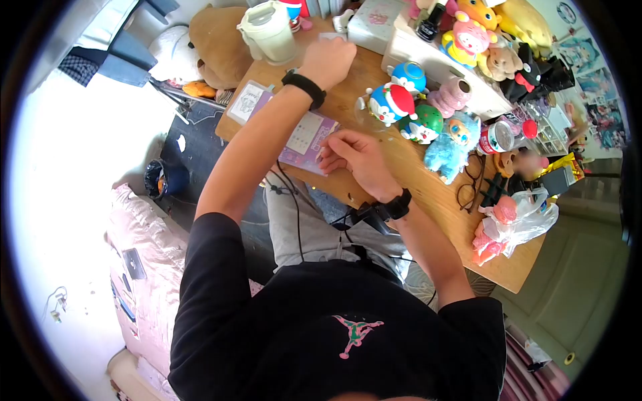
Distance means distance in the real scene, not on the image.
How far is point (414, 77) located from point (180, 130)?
1.50 m

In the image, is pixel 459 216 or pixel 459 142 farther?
pixel 459 216

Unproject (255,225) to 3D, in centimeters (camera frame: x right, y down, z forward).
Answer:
(-42.7, 21.1, 124.7)

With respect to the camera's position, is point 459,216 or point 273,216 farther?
point 273,216

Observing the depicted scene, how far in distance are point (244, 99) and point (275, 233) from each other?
0.40 m

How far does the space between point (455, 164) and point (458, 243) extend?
0.612 feet

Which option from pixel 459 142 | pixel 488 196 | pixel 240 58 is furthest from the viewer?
pixel 240 58

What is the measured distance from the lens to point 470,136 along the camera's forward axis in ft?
1.03

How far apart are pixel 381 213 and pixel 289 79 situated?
27.5cm

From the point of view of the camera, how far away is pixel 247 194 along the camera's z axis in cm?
28.2

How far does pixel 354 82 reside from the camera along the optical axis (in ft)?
1.31

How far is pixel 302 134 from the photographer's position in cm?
37.7

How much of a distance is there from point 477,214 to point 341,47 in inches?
17.70

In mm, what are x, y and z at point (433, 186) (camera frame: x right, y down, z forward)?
(233, -13, 393)

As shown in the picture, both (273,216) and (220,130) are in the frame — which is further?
(273,216)

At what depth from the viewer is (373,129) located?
39.9cm

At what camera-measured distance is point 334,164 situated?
0.37 meters

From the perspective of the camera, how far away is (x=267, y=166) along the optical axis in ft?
0.98

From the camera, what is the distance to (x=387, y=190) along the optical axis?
33.0 cm

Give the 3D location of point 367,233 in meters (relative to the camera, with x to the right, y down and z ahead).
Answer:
(0.129, 0.119, 0.590)

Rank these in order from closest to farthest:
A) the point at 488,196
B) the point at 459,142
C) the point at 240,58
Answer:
the point at 459,142 → the point at 488,196 → the point at 240,58

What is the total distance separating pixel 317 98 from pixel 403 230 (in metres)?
0.27

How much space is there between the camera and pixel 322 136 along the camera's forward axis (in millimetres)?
373
